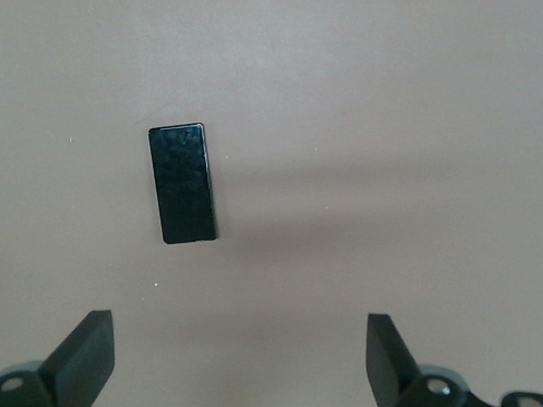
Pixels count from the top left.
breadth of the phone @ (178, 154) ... 7.3 cm
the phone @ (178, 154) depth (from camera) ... 56.4 cm
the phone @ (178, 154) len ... 15.5 cm
